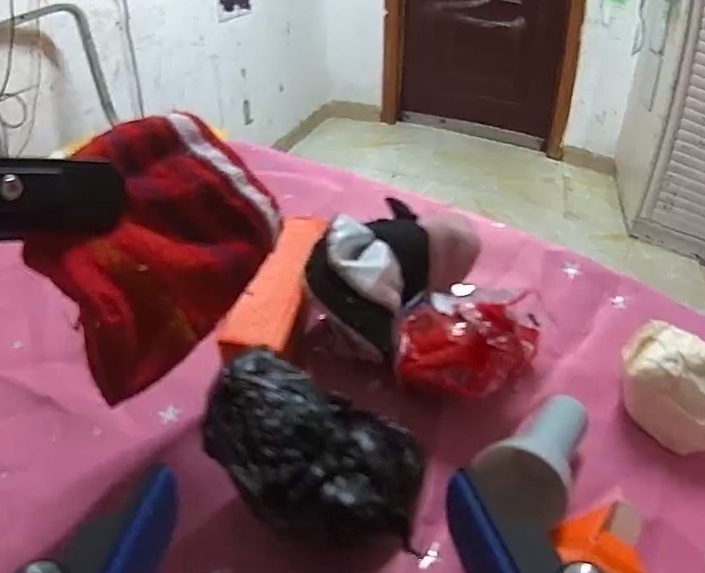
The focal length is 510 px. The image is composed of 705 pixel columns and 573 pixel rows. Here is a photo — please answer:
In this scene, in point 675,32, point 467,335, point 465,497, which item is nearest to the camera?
point 465,497

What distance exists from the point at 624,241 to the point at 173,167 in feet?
6.424

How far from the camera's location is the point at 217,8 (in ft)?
4.850

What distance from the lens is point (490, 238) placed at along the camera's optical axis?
278 millimetres

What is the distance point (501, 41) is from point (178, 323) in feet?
7.974

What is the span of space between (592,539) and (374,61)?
2554mm

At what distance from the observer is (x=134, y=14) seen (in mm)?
1141

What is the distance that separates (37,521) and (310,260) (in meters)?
0.139

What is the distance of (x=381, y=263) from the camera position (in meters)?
0.186

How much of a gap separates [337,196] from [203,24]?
1.459 metres

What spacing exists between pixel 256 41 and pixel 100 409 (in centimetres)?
190.2

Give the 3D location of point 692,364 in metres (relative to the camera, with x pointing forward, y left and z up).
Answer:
(0.164, -0.132, -0.025)

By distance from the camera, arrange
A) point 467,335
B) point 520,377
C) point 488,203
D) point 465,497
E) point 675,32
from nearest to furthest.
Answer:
point 465,497 → point 467,335 → point 520,377 → point 675,32 → point 488,203

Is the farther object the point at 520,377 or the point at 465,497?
the point at 520,377

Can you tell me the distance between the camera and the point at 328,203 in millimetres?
301

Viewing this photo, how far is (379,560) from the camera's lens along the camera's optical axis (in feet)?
0.453

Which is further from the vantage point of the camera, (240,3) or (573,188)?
(573,188)

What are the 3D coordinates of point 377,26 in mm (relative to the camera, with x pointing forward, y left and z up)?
(2261, -141, 1271)

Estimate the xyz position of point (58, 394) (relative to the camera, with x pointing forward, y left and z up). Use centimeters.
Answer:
(18.0, 11.9, -4.1)

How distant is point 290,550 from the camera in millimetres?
139

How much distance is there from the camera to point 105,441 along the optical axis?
164 mm

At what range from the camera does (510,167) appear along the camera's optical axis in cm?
217.1

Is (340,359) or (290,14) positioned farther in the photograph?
(290,14)
